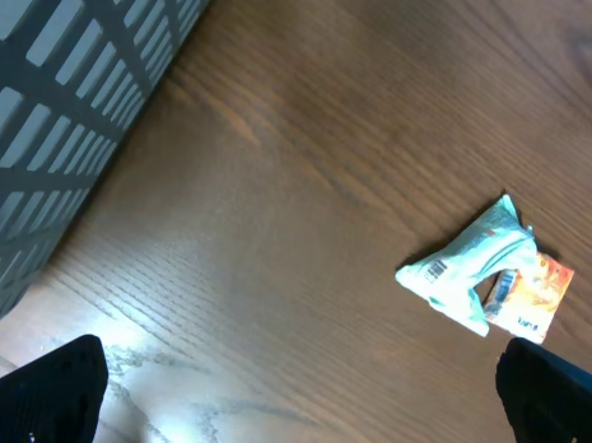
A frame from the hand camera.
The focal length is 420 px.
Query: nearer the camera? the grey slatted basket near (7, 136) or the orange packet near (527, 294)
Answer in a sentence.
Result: Of the grey slatted basket near (7, 136) and the orange packet near (527, 294), the lower depth value goes to the grey slatted basket.
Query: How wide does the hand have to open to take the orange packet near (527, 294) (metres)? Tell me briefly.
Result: For the orange packet near (527, 294), the width is 0.058 metres.
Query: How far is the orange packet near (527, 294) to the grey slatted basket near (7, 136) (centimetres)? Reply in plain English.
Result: Straight-line distance, the orange packet near (527, 294) to the grey slatted basket near (7, 136): 38.1 centimetres.
